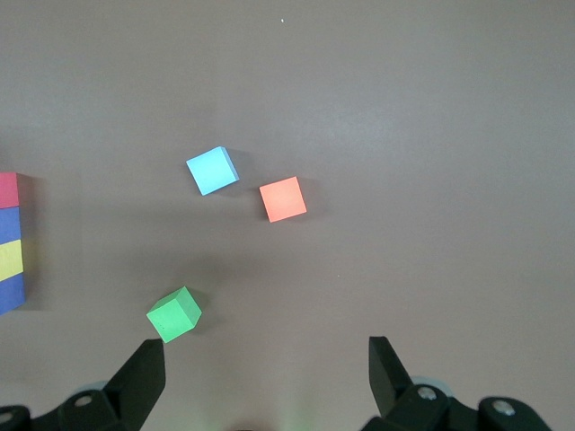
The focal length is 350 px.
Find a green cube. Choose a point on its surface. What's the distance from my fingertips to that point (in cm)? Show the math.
Where the fingertips would meet: pixel (266, 343), depth ~ 16.4 cm
Green cube: pixel (174, 314), depth ~ 58.8 cm
Ahead = object depth - fingertip depth = 58.8 - 16.4 = 42.4 cm
Right of the fingertips ~ -18.4 cm
Down from the fingertips ~ 10.6 cm
Total distance = sqrt(ahead**2 + right**2 + down**2) = sqrt(42.4**2 + (-18.4)**2 + 10.6**2) = 47.4 cm
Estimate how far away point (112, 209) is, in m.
0.62
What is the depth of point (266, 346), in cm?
66.3
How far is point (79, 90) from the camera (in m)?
0.59
